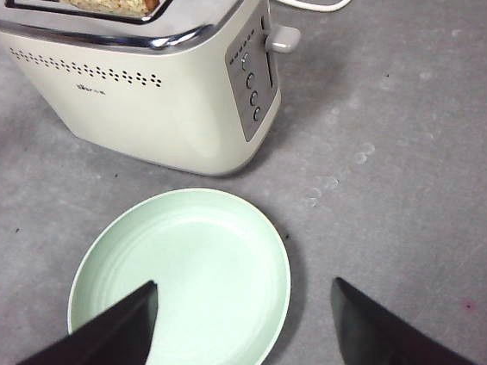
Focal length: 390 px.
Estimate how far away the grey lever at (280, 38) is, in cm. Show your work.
Physical size ≈ 2.8 cm
Endpoints: (267, 36), (298, 42)
Size in the image = sqrt((298 - 267)^2 + (42 - 36)^2) = 32 px
Depth = focal length * physical size / size in the image = 390 * 2.8 / 32 = 34.1 cm
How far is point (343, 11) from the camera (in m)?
0.552
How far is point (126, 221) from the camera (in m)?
0.388
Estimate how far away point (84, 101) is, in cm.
37.9
